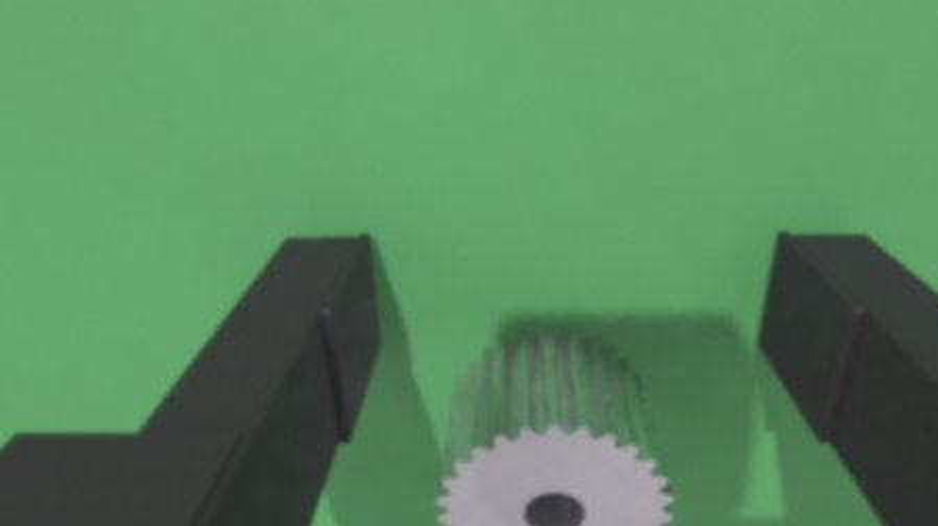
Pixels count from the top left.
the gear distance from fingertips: 1in
